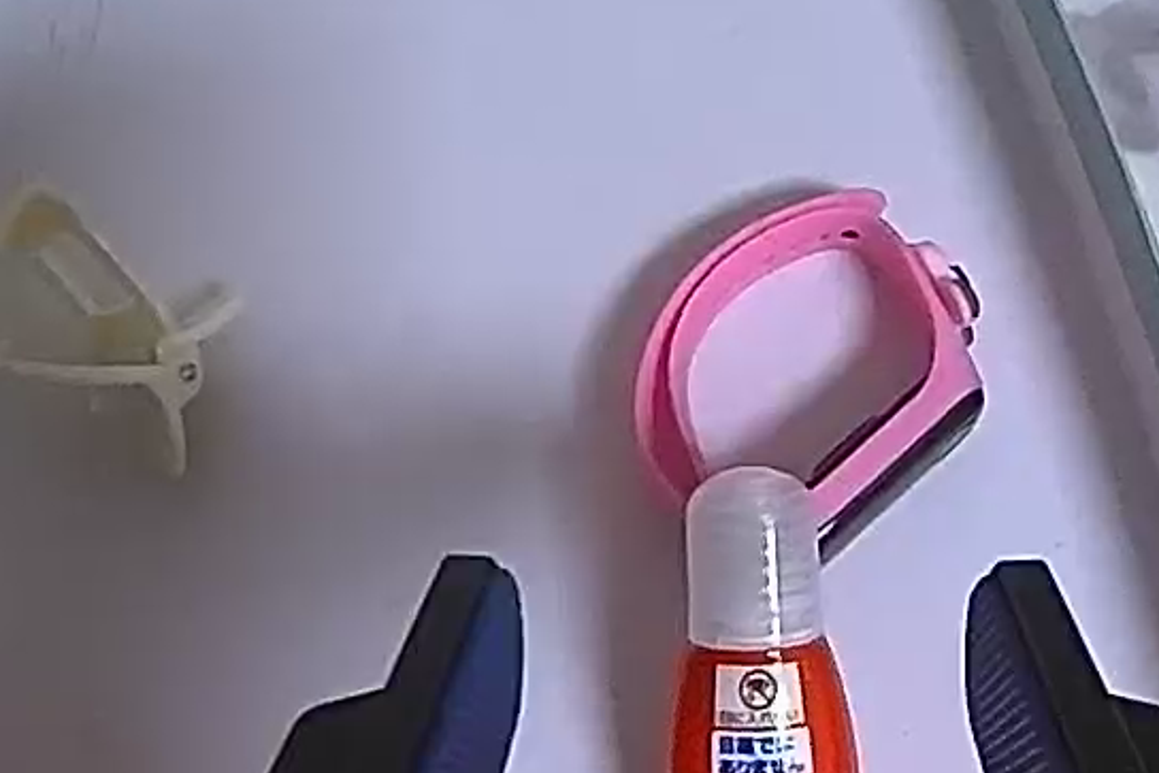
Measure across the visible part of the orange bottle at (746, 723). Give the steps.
Actual size ≈ 2.4 cm
Edge pixels: (674, 726), (849, 719)
Apparent size = sqrt((849 - 674)^2 + (726 - 719)^2) = 175 px
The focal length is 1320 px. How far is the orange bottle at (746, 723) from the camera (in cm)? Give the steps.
Distance = focal length * actual size / apparent size = 1320 * 2.4 / 175 = 18.1 cm
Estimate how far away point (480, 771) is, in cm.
9.8
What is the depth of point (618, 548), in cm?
21.3
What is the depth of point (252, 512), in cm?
21.7
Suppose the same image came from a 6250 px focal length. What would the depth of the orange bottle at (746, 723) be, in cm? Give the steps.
Distance = focal length * actual size / apparent size = 6250 * 2.4 / 175 = 85.7 cm
